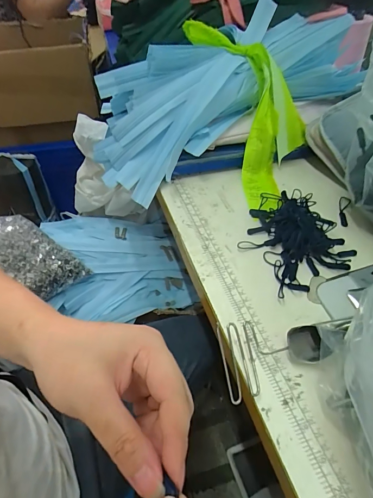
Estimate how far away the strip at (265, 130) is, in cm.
49.9
